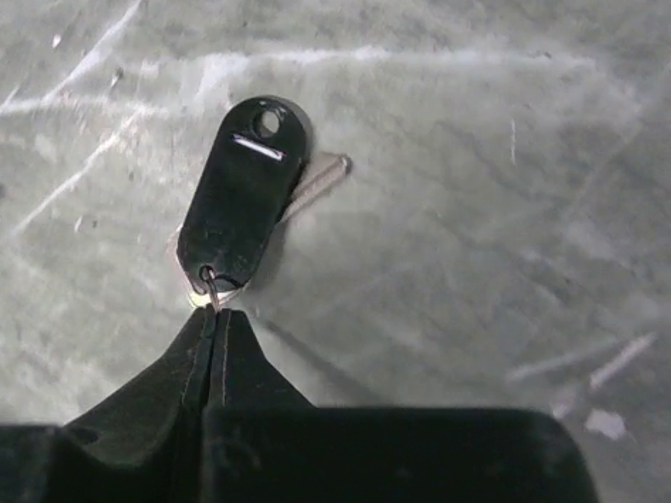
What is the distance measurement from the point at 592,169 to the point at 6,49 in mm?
150

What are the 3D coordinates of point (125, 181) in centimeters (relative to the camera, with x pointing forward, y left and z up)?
(16.0, 5.7, 1.9)

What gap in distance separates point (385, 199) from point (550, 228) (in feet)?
0.117

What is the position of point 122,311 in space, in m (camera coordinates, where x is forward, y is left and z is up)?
(0.172, 0.061, -0.018)

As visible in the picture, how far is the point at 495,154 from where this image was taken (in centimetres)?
13.8

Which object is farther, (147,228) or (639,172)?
(147,228)

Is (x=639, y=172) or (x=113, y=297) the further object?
(x=113, y=297)

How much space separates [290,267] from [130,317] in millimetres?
52

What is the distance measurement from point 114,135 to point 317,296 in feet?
0.225

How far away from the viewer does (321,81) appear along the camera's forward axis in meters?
0.142

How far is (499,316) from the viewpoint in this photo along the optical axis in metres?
0.148

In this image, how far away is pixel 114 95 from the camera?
15.5 centimetres

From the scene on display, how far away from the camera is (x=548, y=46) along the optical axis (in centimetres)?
13.1

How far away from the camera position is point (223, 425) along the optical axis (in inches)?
1.36

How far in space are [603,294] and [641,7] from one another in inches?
2.28

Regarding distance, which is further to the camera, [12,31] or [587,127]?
[12,31]

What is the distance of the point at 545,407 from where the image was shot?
151 millimetres

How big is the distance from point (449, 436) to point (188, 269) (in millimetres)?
130

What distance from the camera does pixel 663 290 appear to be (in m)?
0.139

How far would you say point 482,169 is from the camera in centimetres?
14.0

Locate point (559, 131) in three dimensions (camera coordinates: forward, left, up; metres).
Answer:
(0.135, -0.045, 0.025)
